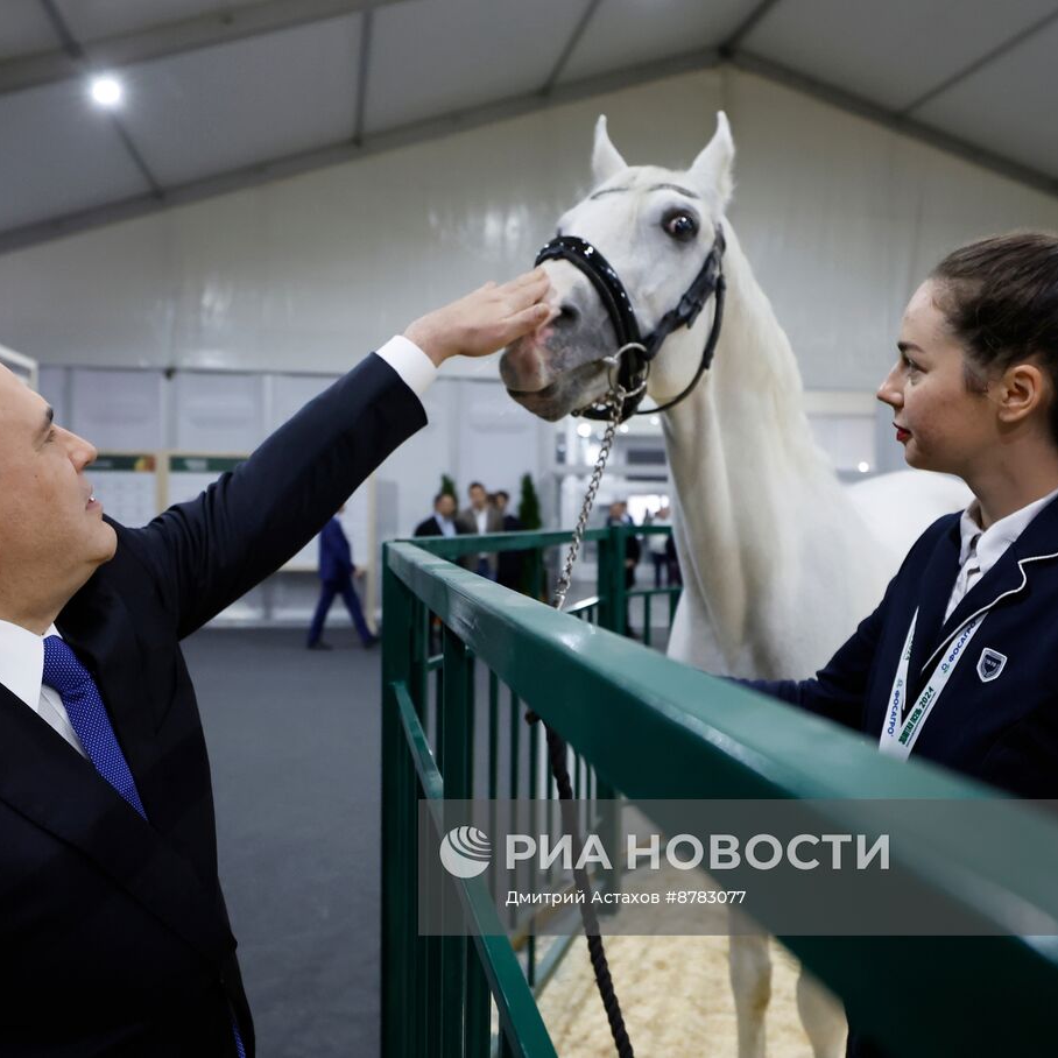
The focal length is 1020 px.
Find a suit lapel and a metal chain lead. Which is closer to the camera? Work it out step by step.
Suit lapel: pixel (32, 771), depth ≈ 92.9 cm
Metal chain lead: pixel (590, 494), depth ≈ 151.9 cm
Depths: 92.9 < 151.9
Closer to the camera: suit lapel
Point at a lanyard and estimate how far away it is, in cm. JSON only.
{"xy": [929, 695], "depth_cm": 101.8}
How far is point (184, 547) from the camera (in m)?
1.28
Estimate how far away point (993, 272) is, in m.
1.05
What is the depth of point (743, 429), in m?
1.84
